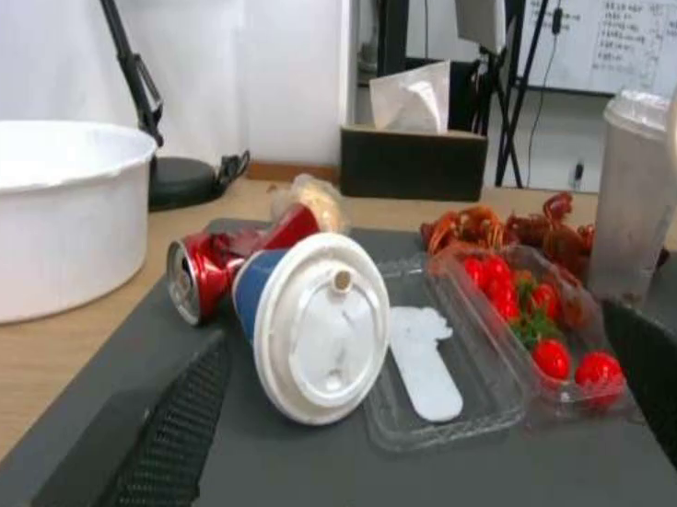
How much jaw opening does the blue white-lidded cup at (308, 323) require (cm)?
8.9 cm
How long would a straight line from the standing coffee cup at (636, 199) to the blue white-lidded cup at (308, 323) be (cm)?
33.7 cm
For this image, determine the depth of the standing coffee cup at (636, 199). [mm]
421 mm
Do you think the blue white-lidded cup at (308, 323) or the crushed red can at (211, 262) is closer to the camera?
the blue white-lidded cup
